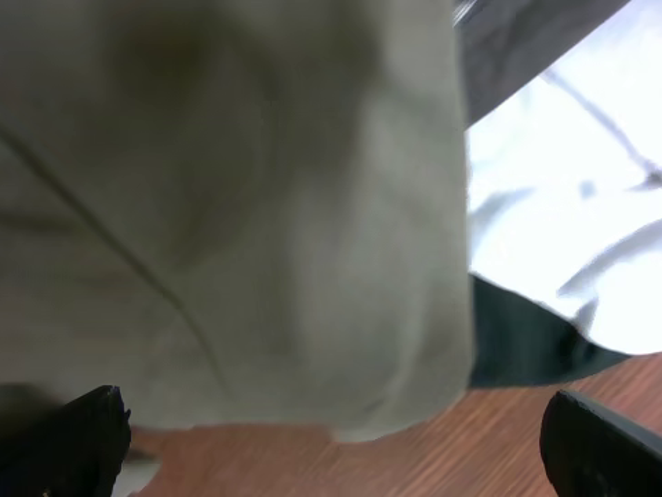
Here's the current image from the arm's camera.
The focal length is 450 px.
Distance from the claw tips to the dark teal garment near (537, 352) is estimated at 97 millimeters.
To center on the fabric near (625, 185), the arm must translate right.
The camera sees the fabric near (625, 185) at a depth of 133 millimeters.
